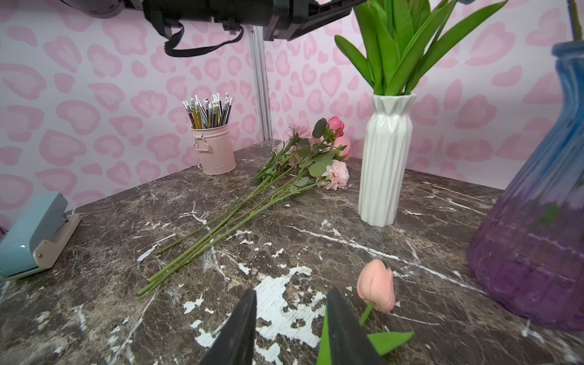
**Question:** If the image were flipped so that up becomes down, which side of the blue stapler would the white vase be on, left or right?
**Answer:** right

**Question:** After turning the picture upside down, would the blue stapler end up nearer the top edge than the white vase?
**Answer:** yes

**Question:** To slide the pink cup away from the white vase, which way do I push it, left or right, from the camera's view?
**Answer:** left

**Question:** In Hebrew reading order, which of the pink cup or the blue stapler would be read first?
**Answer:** the pink cup

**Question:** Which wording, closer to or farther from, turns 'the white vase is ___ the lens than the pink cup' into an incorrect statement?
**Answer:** farther from

